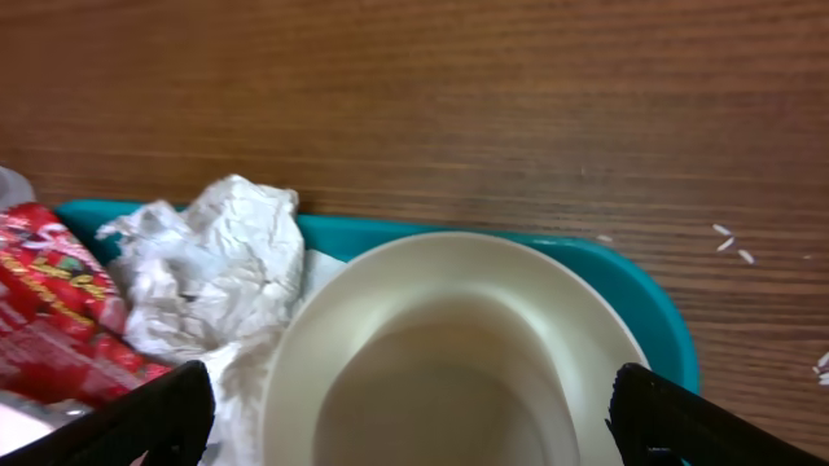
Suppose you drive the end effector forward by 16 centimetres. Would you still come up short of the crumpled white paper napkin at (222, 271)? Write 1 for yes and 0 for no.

0

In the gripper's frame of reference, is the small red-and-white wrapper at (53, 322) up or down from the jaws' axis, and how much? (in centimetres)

Down by 3.2 centimetres.

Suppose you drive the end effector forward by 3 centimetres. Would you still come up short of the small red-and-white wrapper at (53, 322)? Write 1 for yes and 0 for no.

1

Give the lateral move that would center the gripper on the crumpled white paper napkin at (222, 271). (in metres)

Left by 0.072 metres.

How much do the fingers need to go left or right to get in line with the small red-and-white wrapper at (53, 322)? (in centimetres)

Left by 14.3 centimetres.

